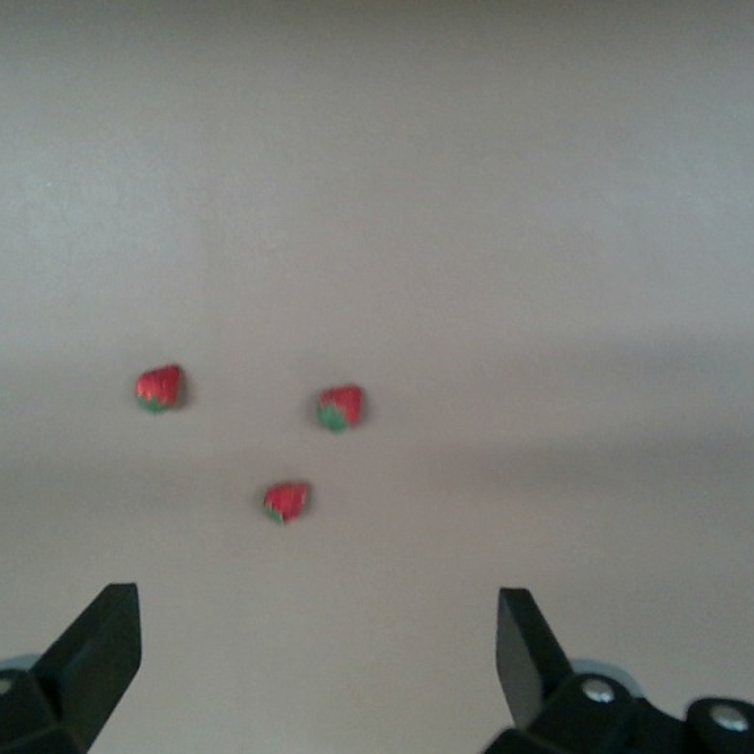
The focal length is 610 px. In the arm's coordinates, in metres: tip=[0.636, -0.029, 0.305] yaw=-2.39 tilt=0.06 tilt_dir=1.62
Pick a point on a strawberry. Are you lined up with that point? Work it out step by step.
Strawberry: at (341, 404)
Where the gripper would land: (363, 393)
Offset right in the image ~ -0.015 m
Offset up in the image ~ -0.005 m
Image right, in the arm's axes = (cos(yaw), sin(yaw)) = (cos(-2.39), sin(-2.39)) = (-0.731, -0.683)
Image up, in the arm's axes = (-sin(yaw), cos(yaw)) = (0.683, -0.731)
Move = offset right * image right + offset up * image up = -0.015 * (-0.731, -0.683) + (-0.005) * (0.683, -0.731) = (0.008, 0.014) m
Goal = tip + move = (0.636, -0.029) + (0.008, 0.014) = (0.644, -0.015) m
Length of the move = sqrt(0.008**2 + 0.014**2) = 0.016 m
Lined up (within 0.02 m)? 0.016 < 0.02, so yes
